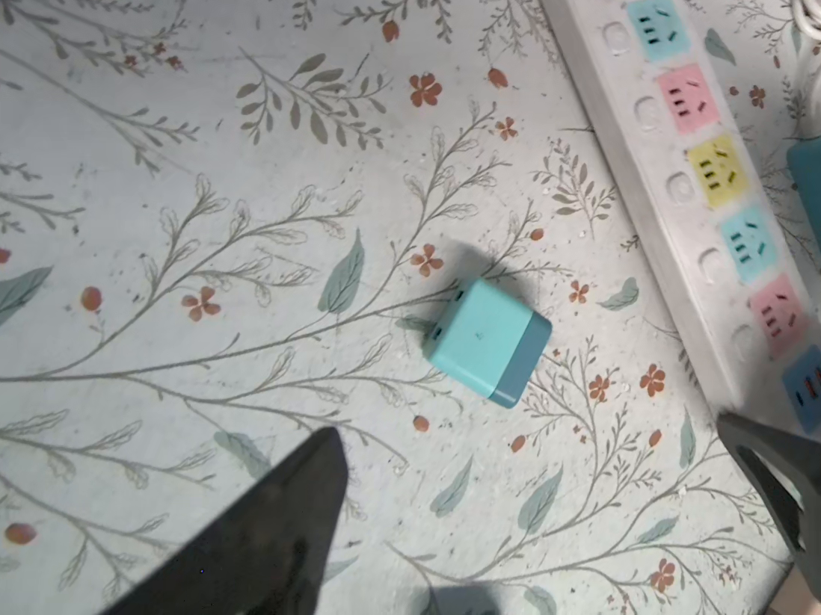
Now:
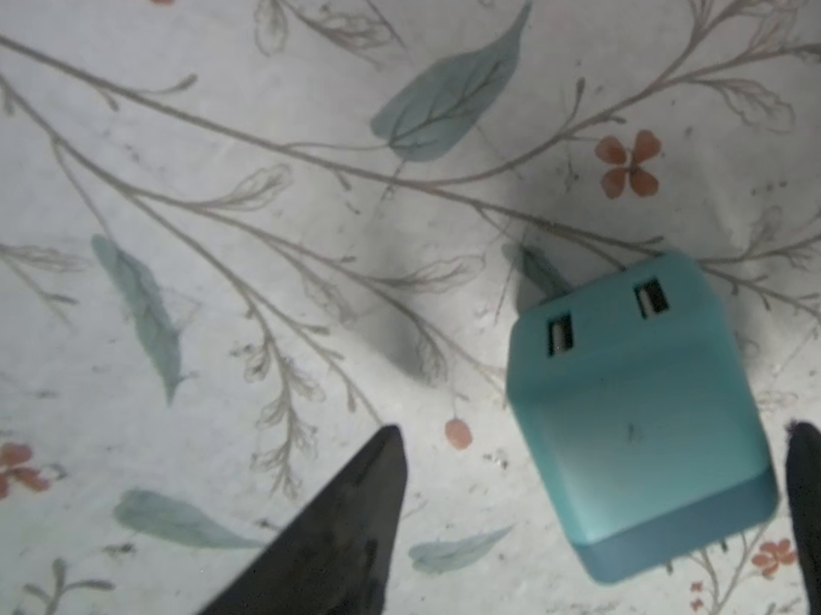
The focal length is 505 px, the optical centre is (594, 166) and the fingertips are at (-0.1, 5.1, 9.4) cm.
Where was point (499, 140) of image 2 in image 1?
[372, 282]
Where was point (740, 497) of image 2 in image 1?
[534, 330]
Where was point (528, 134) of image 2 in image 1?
[382, 273]
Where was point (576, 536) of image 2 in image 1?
[483, 392]
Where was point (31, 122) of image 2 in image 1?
[172, 397]
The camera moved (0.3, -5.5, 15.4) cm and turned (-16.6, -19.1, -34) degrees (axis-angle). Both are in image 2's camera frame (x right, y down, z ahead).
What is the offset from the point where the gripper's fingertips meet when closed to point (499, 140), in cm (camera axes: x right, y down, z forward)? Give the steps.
In image 1: (372, 282)
Lens distortion: small, but non-square pixels can throw off triangulation
Estimated depth ≈ 9.5 cm
Right of the camera = (x - centre x) * depth / focal length = (499 - 594) * 9.5 / 505 = -1.8 cm
Down from the camera = (y - centre y) * depth / focal length = (140 - 166) * 9.5 / 505 = -0.5 cm
Offset = (right, down, depth) - fingertips = (-1.8, -0.5, 9.5) - (-0.1, 5.1, 9.4) = (-1.7, -5.6, 0.1) cm
Between the fingers? no
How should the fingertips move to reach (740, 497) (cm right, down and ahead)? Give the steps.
In image 1: (534, 330)
Lens distortion: small
With the camera's turn undone = (534, 330) rotated by (16.6, 19.1, 34) degrees = (658, 175)
Disparity in y = 175 - 497 = -322 px
Pixels from centre = 175 - 166 = 9 px
Depth = (focal length * move down - pixels from centre * move ahead) / disparity = (505 * (-5.5) - 9 * 15.4) / (-322) = (-2777.5 - 138.6) / (-322) = -2916.1 / (-322) = 9.1 cm
Right of the camera ≈ 2.6 cm
Down from the camera ≈ 5.6 cm
Offset = (right, down, depth) - fingertips = (2.6, 5.6, 9.1) - (-0.1, 5.1, 9.4) = (2.7, 0.5, -0.3) cm
Between the fingers? maybe
